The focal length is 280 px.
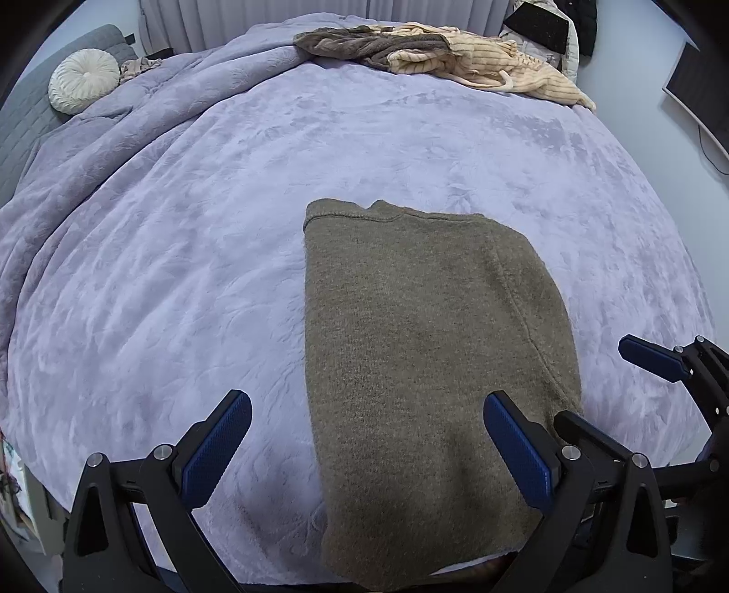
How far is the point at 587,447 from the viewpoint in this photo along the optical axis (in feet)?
0.299

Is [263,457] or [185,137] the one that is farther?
[185,137]

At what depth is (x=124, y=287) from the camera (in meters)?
0.222

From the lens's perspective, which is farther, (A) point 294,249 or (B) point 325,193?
(B) point 325,193

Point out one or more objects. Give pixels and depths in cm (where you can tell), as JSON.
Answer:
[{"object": "round white pleated cushion", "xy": [84, 79]}, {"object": "folded olive-brown knitted garment", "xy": [410, 342], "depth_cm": 17.2}, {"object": "lavender plush blanket", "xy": [182, 273], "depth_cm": 23.3}, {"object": "olive knit garment", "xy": [428, 356], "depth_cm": 16.9}]

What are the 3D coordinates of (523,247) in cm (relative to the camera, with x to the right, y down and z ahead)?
(13.6, -5.6, 21.2)

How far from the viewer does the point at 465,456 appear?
0.137 m

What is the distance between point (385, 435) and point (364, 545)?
64 millimetres

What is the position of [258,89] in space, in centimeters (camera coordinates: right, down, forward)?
(-21.8, -44.7, 40.2)

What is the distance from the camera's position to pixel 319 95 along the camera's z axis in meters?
0.372

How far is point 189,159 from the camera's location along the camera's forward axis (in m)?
0.301

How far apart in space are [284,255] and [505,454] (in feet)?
0.748

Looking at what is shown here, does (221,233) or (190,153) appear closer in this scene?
(221,233)

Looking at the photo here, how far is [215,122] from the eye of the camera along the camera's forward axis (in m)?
0.348

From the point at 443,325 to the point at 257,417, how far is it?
0.145 metres

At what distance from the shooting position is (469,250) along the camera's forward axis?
21.5 cm

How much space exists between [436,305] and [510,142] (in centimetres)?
36.0

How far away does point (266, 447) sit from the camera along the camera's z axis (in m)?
0.173
